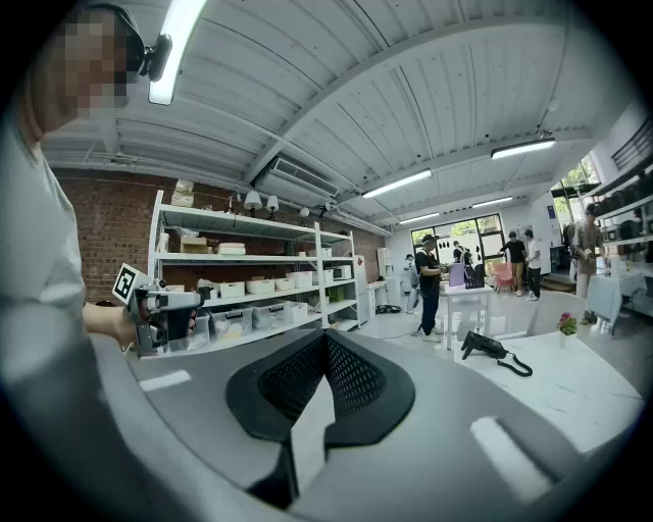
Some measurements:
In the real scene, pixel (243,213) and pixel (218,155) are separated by 0.96 metres, point to point.
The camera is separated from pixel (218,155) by 1.69 metres.
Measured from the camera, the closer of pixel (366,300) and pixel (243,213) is pixel (243,213).
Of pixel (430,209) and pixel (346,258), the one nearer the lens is pixel (346,258).
